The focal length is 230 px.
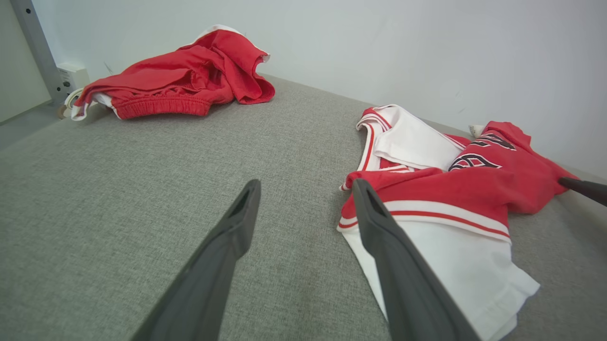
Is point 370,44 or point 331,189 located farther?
point 370,44

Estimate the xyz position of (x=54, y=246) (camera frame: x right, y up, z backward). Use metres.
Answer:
(-0.159, -0.053, -0.140)

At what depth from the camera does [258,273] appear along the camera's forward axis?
0.487ft

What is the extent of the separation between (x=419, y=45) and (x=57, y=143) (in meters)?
0.611

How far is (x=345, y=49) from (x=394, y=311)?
0.560 metres

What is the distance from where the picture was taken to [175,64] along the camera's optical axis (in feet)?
0.985

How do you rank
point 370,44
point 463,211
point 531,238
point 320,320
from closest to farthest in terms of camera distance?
1. point 320,320
2. point 463,211
3. point 531,238
4. point 370,44

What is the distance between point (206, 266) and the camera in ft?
0.217

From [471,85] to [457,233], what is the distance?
1.607ft

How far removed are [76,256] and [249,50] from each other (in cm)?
27.7

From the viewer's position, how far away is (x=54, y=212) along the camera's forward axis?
6.11 inches

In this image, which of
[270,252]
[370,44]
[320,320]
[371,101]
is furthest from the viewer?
[371,101]

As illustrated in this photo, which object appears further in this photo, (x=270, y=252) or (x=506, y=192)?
(x=506, y=192)

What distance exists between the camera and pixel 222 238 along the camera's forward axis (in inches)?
2.93

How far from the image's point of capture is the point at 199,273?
0.211 feet

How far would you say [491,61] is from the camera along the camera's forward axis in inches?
19.03

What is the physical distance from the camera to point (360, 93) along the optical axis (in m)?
0.573

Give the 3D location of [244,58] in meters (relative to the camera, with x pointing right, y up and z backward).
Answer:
(-0.075, 0.139, -0.303)

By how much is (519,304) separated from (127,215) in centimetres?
28.1

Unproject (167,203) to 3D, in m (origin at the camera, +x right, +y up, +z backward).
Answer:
(-0.100, -0.030, -0.172)

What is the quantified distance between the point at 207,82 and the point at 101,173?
177 millimetres

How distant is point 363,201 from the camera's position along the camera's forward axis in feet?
0.282

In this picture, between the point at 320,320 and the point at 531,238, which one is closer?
the point at 320,320
